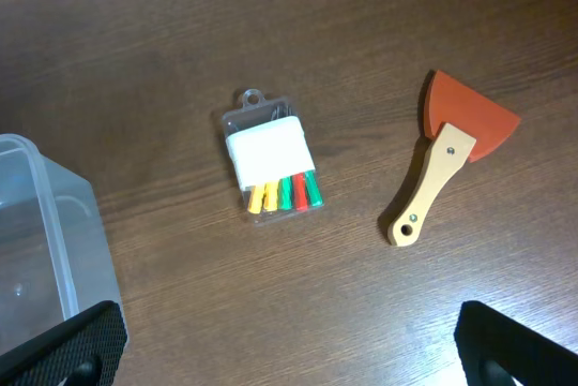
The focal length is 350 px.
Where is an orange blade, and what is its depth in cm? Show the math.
Pixel: (457, 106)
Edges: (426, 99), (501, 142)
Span in pixels = sqrt((501 - 426)**2 + (142 - 99)**2) = 86 px
Actual span ~ 8.5 cm
Depth = focal length * actual span / span in pixels = 350 * 8.5 / 86 = 34.6 cm
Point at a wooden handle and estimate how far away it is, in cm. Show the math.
Pixel: (449, 151)
Edges: (391, 244), (462, 131)
Span in pixels = sqrt((462 - 391)**2 + (244 - 131)**2) = 133 px
Actual span ~ 13.0 cm
Depth = focal length * actual span / span in pixels = 350 * 13.0 / 133 = 34.2 cm
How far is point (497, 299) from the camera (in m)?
0.322
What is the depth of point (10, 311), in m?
0.313
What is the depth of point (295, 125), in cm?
32.1
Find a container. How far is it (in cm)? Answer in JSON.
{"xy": [29, 269], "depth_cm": 32.1}
